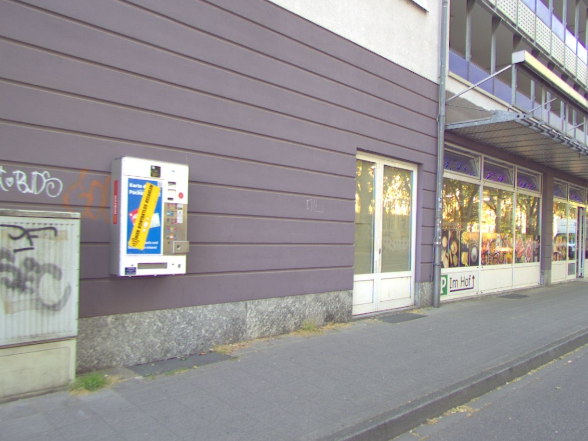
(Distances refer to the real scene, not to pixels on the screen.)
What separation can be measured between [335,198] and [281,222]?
3.59ft

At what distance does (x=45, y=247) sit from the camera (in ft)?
11.8

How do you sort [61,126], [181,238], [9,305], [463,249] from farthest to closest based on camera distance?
[463,249]
[181,238]
[61,126]
[9,305]

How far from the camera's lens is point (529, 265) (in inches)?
495

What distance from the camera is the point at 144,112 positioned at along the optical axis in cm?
458

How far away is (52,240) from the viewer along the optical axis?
3.63 meters

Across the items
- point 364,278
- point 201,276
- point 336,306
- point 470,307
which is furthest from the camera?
point 470,307

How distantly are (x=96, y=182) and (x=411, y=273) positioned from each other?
5748 mm

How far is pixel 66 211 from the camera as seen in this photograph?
12.2 feet

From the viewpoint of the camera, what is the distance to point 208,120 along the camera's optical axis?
5124 millimetres

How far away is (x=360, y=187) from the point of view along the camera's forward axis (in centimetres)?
741

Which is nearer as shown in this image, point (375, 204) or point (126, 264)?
point (126, 264)

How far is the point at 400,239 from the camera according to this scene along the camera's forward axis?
823cm

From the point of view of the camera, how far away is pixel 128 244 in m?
4.16

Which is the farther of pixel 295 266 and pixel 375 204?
pixel 375 204

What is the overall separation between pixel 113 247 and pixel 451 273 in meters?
7.04

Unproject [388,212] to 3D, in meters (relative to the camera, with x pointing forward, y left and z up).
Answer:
(7.93, -1.54, 0.13)

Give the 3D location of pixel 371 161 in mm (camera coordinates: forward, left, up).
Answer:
(7597, -1203, 896)

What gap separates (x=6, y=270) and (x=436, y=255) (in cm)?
710

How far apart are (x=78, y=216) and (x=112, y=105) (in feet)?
3.55

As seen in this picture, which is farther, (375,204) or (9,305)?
(375,204)

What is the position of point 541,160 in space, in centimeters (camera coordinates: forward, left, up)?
(1275, -638, 149)

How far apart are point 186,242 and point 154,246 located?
13.1 inches
